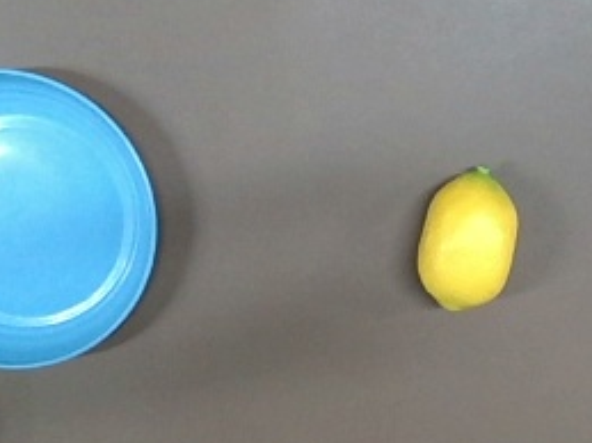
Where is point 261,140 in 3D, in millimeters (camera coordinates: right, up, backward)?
(-21, 54, -596)

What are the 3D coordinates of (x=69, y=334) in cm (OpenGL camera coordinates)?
(-14.8, -7.5, -61.9)

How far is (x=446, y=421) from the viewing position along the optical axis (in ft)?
2.01

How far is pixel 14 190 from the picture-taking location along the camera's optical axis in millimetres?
616

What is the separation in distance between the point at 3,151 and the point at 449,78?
0.30 meters

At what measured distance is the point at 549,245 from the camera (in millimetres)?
580

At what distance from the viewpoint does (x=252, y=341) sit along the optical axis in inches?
24.55

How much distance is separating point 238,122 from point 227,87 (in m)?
0.02

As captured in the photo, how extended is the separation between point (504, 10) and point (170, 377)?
0.34 metres

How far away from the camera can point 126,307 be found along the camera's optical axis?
0.61m

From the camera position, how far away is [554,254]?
580mm

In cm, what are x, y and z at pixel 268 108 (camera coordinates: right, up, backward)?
(-1.7, 7.5, -59.2)

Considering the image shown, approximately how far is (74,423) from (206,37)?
11.29 inches

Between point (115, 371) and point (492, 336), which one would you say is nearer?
point (492, 336)

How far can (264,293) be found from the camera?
24.25 inches

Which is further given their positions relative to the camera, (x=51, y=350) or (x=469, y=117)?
(x=51, y=350)

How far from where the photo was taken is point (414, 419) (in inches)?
24.27

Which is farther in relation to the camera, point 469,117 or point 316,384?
point 316,384

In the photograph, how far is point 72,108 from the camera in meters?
0.59

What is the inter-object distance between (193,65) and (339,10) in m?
0.10

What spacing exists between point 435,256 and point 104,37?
0.860 ft
